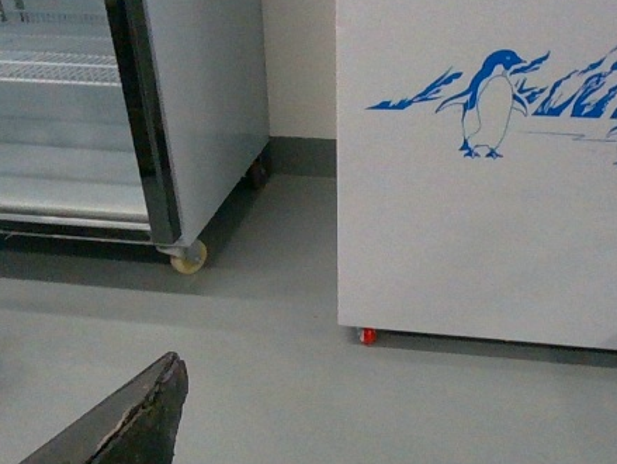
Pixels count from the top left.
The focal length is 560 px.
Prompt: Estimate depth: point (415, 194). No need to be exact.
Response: I'd say 71 centimetres.

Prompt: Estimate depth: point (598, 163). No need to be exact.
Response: I'd say 64 centimetres.

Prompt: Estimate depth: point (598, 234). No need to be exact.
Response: I'd say 68 centimetres.

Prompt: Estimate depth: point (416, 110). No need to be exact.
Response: I'd say 66 centimetres.

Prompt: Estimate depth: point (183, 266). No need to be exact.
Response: I'd say 104 centimetres.

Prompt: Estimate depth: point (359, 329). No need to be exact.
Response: I'd say 90 centimetres.

